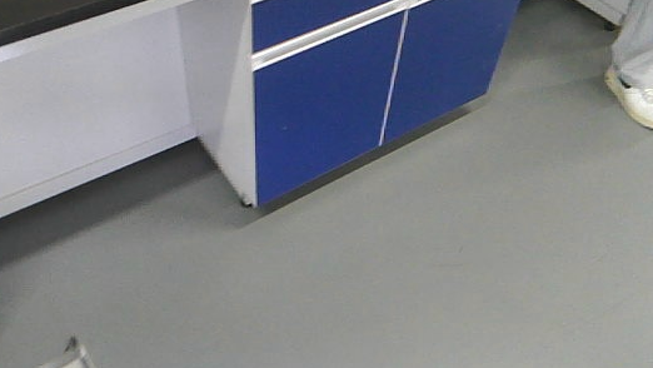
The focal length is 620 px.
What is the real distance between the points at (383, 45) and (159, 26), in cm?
52.5
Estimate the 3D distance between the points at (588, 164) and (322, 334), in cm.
93.6
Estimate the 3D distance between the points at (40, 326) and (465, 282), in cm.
101.8
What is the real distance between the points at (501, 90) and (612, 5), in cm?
51.9
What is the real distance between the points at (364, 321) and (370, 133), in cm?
48.6
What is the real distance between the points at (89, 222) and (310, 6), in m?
0.825
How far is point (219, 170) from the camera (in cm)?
172.1
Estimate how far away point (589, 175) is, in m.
1.704
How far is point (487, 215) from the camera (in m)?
1.619
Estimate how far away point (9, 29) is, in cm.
87.4
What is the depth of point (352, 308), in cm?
144.9
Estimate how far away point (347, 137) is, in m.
1.549
